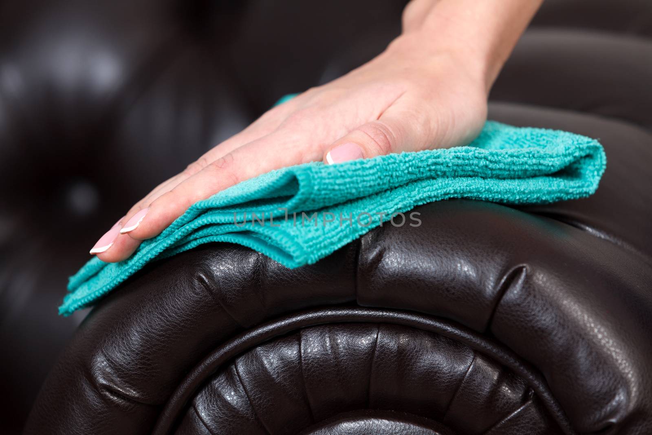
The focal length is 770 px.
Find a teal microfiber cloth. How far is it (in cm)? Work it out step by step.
Position in the image: (364, 199)
Edge pixels: (71, 278), (599, 144)
Span in the image = √((599 − 71)² + (278 − 144)²) = 545 px
True span ≈ 20.0 cm
Depth = focal length × true span ÷ span in the image = 770 × 20.0 ÷ 545 = 28.3 cm
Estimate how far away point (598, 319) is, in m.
0.259
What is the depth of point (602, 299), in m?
0.265
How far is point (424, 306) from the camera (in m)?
0.275
